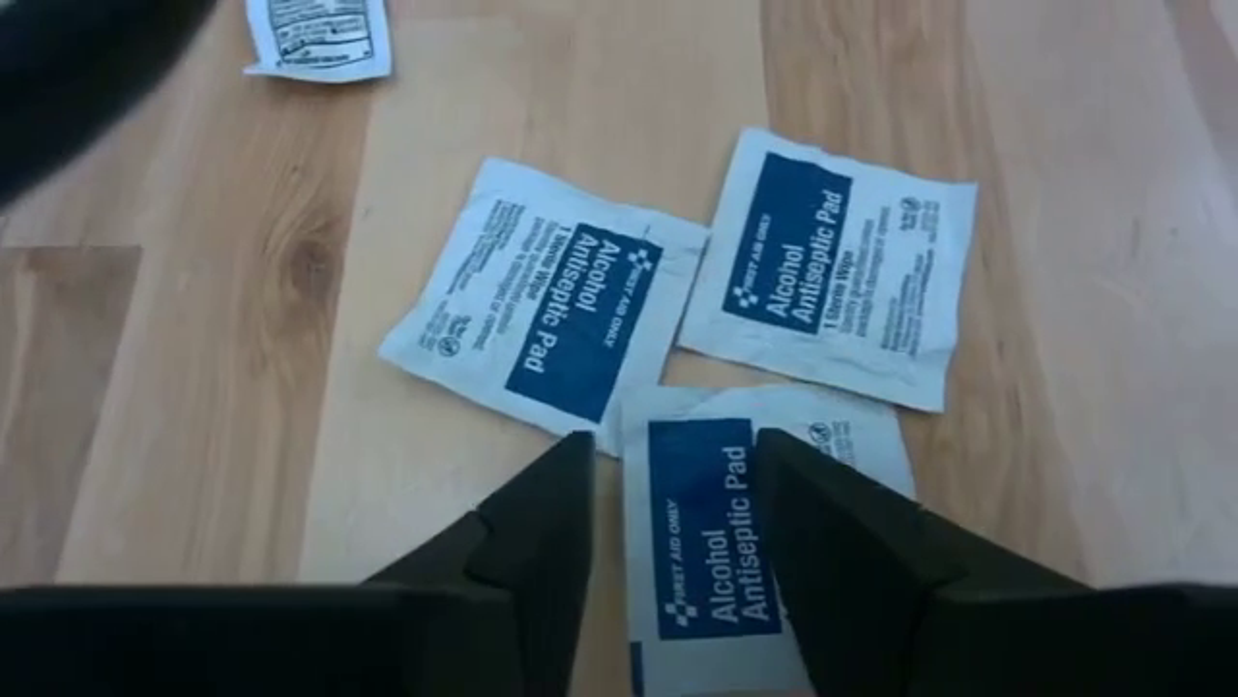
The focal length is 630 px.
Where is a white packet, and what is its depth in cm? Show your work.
Pixel: (823, 306)
Edge pixels: (711, 236), (959, 300)
Span in pixels = √((959 - 711)² + (300 - 236)²) = 256 px
Physical span ≈ 4.1 cm
Depth = focal length · physical span / span in pixels = 630 · 4.1 / 256 = 10.1 cm
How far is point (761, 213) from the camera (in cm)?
10.6
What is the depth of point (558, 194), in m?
0.109
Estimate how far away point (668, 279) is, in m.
0.104
